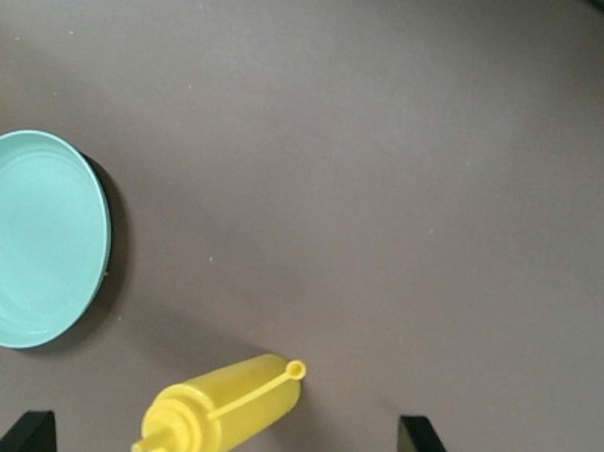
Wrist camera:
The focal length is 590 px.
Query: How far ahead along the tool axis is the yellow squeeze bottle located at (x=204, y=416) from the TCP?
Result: 15.5 cm
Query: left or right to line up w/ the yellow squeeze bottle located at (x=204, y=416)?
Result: left
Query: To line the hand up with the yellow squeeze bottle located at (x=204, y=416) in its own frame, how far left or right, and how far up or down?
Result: left: 2.5 cm, down: 7.0 cm
